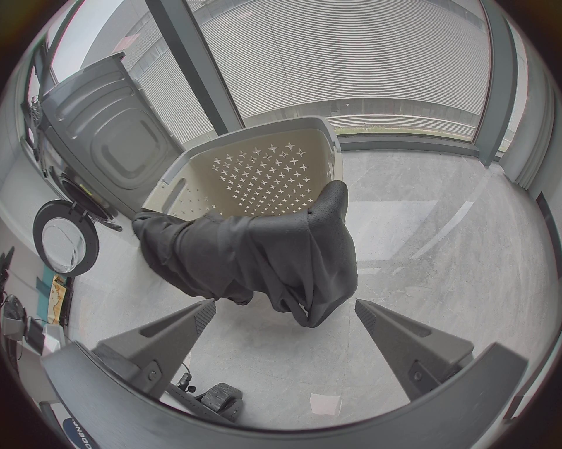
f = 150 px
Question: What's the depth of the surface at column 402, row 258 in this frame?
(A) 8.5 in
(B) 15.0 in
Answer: B

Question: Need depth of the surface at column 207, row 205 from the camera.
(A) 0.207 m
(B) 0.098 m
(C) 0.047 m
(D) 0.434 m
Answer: D

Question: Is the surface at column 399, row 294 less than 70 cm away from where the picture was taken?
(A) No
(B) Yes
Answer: B

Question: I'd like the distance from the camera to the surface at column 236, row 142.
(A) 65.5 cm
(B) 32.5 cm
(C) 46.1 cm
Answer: B

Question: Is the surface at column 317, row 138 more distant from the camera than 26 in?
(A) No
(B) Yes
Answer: A

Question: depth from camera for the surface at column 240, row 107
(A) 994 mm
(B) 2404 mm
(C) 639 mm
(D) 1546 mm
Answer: C

